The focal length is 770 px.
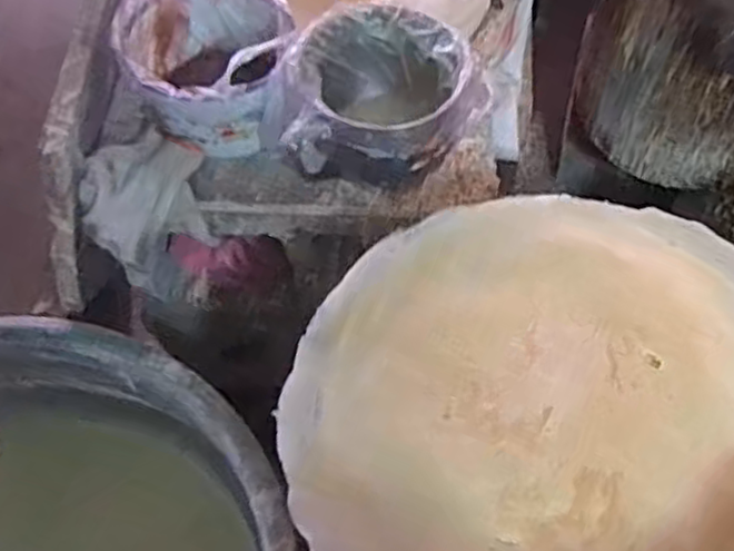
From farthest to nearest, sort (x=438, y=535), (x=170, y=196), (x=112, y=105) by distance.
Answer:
1. (x=112, y=105)
2. (x=170, y=196)
3. (x=438, y=535)

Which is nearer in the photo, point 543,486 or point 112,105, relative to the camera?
point 543,486

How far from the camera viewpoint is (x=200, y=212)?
74.5cm

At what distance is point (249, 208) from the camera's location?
0.749 m

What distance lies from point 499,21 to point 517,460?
2.190ft

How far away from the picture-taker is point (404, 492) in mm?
519

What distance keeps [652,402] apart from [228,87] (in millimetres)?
441

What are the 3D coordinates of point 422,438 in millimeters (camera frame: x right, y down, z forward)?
(40, 115, 535)

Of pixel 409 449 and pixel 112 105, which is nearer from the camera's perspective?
pixel 409 449

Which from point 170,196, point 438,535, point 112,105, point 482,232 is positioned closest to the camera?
point 438,535

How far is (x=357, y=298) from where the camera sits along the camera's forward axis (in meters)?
0.598

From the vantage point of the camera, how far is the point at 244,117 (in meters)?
0.725

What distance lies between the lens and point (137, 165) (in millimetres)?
760

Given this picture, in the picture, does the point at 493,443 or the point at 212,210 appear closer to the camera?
the point at 493,443

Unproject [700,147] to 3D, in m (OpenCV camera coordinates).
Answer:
(0.509, -0.195, 1.139)

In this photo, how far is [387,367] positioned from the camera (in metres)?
0.565

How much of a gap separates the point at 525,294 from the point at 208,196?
0.324 m

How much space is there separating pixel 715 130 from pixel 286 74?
0.723 m

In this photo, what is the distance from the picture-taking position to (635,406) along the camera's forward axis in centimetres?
53.6

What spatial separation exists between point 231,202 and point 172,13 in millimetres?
184

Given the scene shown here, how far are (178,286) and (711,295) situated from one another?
0.565 m

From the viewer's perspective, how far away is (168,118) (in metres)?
0.732

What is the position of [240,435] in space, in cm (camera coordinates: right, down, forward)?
(-11.3, 14.9, 71.9)
